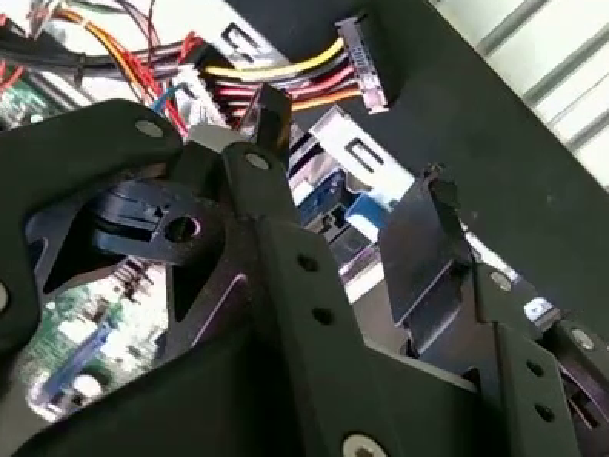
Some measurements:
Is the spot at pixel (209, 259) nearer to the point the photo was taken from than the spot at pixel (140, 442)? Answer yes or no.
No.

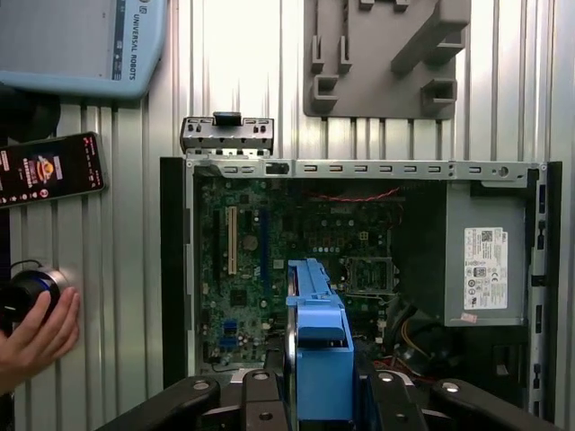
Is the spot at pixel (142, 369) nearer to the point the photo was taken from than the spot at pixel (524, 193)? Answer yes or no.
No.

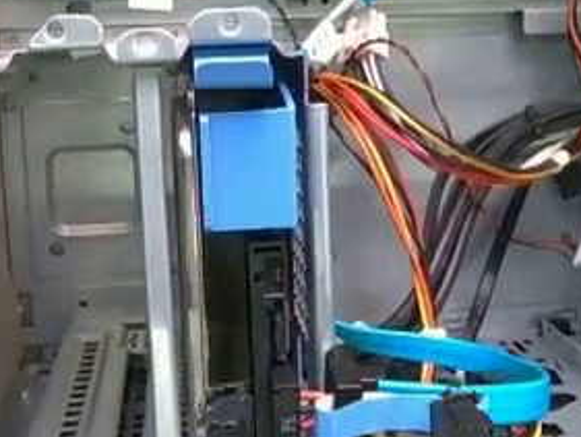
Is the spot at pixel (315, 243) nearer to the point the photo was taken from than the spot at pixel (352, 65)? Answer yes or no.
Yes.

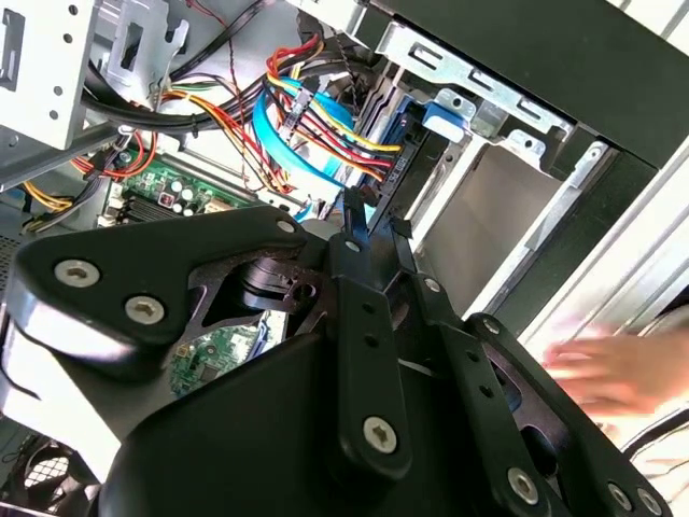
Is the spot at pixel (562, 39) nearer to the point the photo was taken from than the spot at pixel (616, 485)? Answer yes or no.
No.

